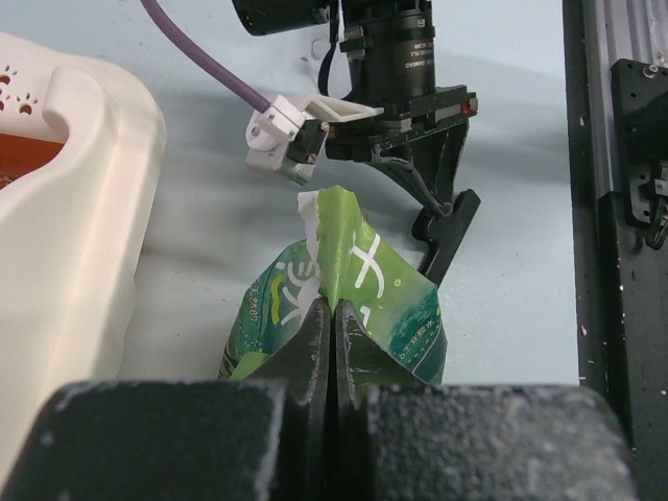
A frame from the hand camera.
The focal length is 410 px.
**Please tell me whether the green pouch near (386, 292) or the point at (490, 293) is farther from the camera.
[A] the point at (490, 293) [B] the green pouch near (386, 292)**
[A] the point at (490, 293)

**Estimate, in the real 3D scene, the distance from the point at (437, 213) to the green pouch near (386, 292).
[A] 27.7 centimeters [B] 9.6 centimeters [C] 16.3 centimeters**
[C] 16.3 centimeters

**The point at (490, 293) to the point at (645, 385), how far?
[A] 8.2 centimeters [B] 14.9 centimeters**
[B] 14.9 centimeters

